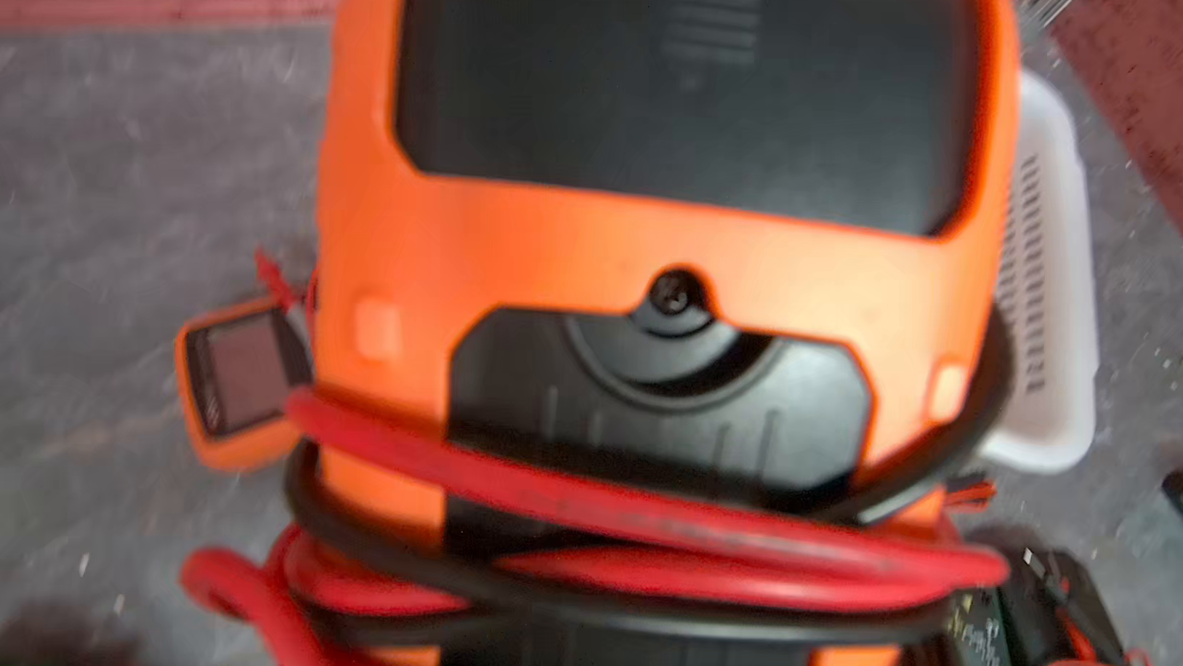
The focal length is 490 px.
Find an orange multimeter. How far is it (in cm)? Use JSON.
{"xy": [242, 350], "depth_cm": 26.3}
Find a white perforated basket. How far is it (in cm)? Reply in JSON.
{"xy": [1041, 438], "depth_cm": 26.8}
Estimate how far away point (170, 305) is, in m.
0.308
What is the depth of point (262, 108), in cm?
36.5
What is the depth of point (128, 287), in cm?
30.9
